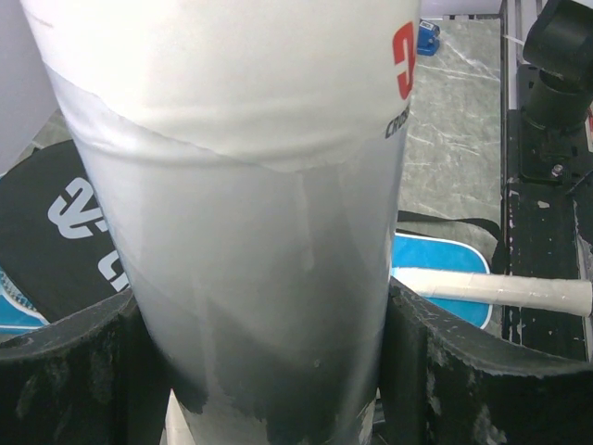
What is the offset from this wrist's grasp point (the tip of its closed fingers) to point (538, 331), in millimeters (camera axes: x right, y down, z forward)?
(225, 80, 208)

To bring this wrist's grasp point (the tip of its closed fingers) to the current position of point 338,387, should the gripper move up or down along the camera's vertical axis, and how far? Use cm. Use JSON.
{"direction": "down", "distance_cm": 2.1}

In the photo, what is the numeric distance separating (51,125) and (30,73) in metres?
0.09

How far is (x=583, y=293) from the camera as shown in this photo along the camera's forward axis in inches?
12.69

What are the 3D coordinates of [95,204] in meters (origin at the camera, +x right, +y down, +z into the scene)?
(-0.259, -0.023, 0.514)

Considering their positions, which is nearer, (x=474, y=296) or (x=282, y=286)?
(x=282, y=286)

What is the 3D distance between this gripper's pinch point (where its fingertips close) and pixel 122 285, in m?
0.34

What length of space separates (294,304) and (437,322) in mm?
35

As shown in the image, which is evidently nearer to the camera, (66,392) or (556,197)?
(66,392)

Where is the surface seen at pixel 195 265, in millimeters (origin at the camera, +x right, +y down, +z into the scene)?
(-17, 7, 67)

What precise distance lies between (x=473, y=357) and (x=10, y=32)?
776 mm

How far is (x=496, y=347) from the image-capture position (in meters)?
0.07

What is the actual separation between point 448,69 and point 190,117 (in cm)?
60.6

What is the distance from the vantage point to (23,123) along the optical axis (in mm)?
644

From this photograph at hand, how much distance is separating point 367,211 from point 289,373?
40 millimetres

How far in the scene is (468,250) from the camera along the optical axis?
390mm

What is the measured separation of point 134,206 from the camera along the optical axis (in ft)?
0.21

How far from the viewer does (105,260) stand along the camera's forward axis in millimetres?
460

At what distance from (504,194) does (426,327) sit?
418 mm

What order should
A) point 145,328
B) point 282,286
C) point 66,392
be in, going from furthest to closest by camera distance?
1. point 145,328
2. point 282,286
3. point 66,392

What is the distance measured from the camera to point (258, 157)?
0.185 ft

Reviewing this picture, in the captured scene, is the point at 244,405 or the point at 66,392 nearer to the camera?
the point at 66,392

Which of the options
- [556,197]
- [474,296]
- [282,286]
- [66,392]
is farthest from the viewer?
[556,197]

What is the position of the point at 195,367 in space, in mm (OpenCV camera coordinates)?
(-22, 31, 86)

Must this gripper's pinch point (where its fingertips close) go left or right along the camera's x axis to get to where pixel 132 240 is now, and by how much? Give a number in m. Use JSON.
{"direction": "left", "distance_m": 0.022}

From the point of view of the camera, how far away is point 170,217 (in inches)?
2.45

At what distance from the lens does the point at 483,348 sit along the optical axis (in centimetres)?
7.1
